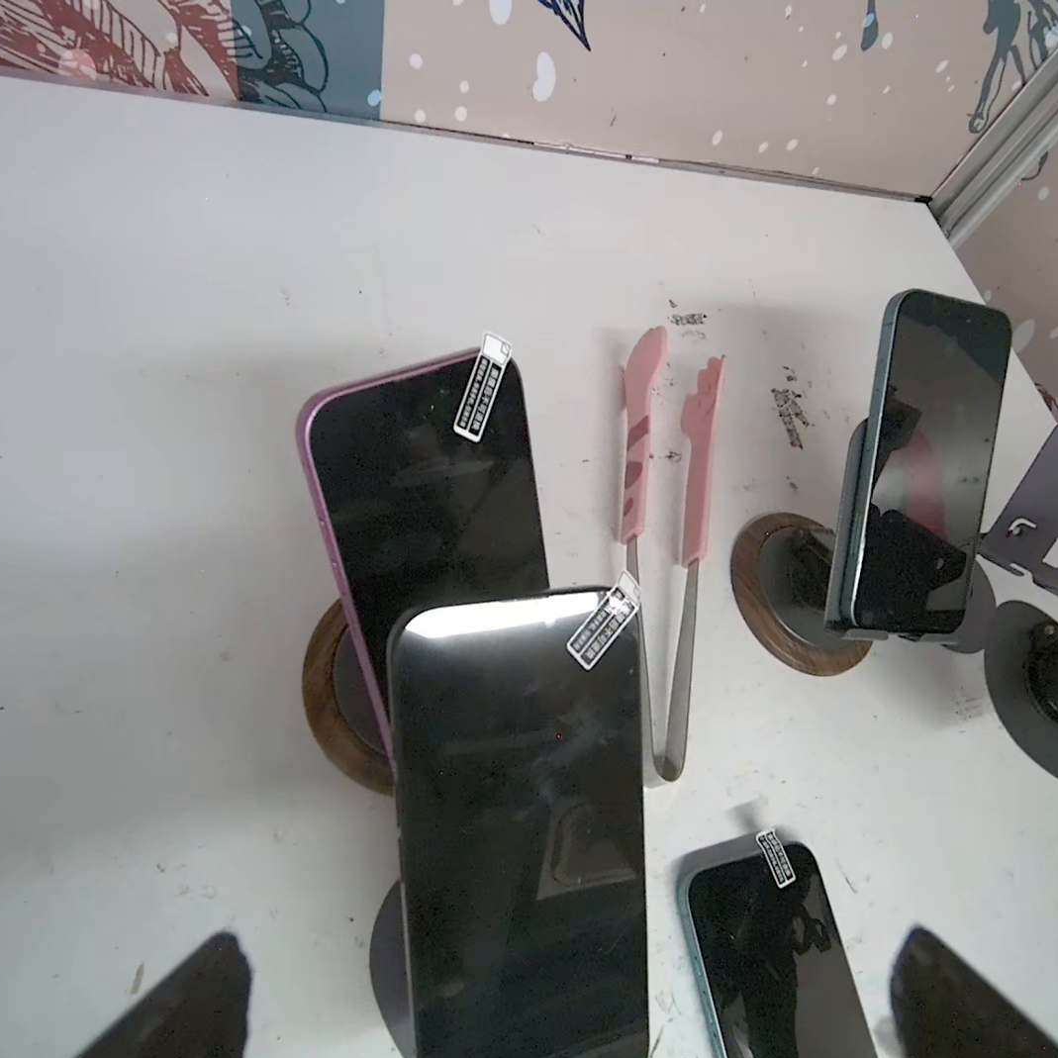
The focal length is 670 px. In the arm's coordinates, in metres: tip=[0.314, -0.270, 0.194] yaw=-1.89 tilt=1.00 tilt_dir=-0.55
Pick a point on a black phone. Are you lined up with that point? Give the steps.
Black phone: pixel (524, 874)
Spot straight below the gripper: (436, 965)
Offset right in the image ≈ 0.022 m
Offset up in the image ≈ 0.021 m
Image right, in the arm's axes = (cos(yaw), sin(yaw)) = (cos(-1.89), sin(-1.89)) = (-0.314, -0.949)
Image up, in the arm's axes = (-sin(yaw), cos(yaw)) = (0.949, -0.314)
Move = offset right × image right + offset up × image up = 0.022 × (-0.314, -0.949) + 0.021 × (0.949, -0.314) = (0.013, -0.027) m
New position = tip + move = (0.314, -0.270) + (0.013, -0.027) = (0.327, -0.297) m
Distance to move = √(0.013² + (-0.027)²) = 0.030 m
Lined up (within 0.02 m)? 0.030 ≥ 0.02, so no
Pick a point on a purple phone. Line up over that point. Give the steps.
Purple phone: pixel (423, 493)
Spot straight below the gripper: (436, 965)
Offset right in the image ≈ -0.018 m
Offset up in the image ≈ 0.116 m
Image right, in the arm's axes = (cos(yaw), sin(yaw)) = (cos(-1.89), sin(-1.89)) = (-0.314, -0.949)
Image up, in the arm's axes = (-sin(yaw), cos(yaw)) = (0.949, -0.314)
Move = offset right × image right + offset up × image up = -0.018 × (-0.314, -0.949) + 0.116 × (0.949, -0.314) = (0.116, -0.019) m
New position = tip + move = (0.314, -0.270) + (0.116, -0.019) = (0.430, -0.289) m
Distance to move = √(0.116² + (-0.019)²) = 0.118 m
Lined up before the move (within 0.02 m)? 0.118 ≥ 0.02, so no
